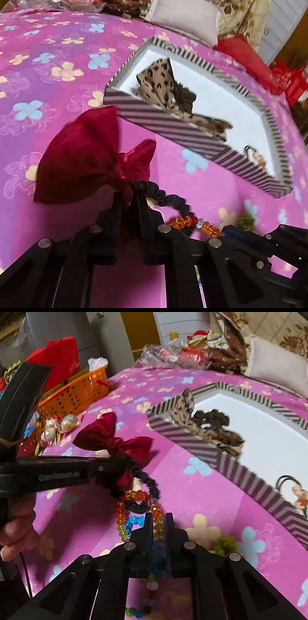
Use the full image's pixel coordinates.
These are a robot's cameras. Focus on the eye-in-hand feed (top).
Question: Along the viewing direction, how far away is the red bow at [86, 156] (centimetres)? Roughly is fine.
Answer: 9 cm

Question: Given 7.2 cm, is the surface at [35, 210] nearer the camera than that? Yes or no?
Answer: no

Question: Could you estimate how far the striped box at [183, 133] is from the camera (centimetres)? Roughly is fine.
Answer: 18 cm

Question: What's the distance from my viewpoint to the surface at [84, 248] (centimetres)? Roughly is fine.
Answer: 6 cm

